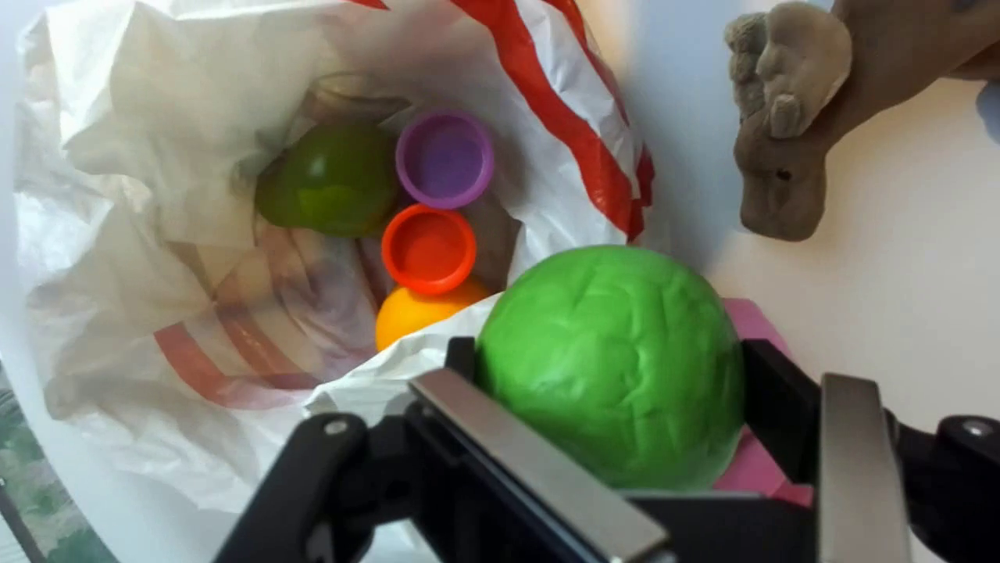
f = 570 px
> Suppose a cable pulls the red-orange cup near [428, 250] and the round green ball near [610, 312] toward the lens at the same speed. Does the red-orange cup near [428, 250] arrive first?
no
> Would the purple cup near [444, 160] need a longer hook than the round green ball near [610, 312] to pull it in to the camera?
yes
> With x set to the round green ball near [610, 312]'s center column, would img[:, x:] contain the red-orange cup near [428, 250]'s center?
no
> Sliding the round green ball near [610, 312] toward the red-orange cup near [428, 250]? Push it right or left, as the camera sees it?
left
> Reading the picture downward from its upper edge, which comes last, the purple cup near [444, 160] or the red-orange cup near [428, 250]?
the red-orange cup
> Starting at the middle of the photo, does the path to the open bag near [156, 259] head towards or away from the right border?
away from
